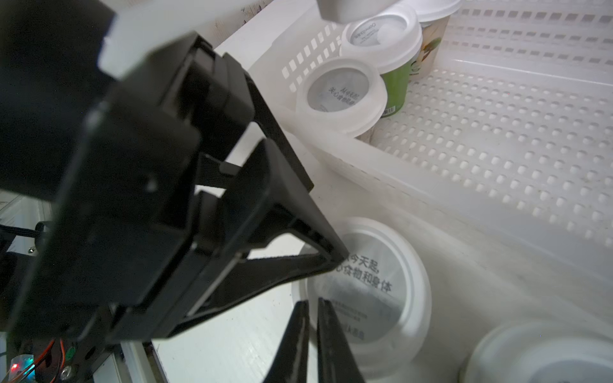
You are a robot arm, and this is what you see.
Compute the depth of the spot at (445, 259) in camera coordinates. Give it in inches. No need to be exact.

7 in

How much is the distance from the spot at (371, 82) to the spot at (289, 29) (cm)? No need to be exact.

9 cm

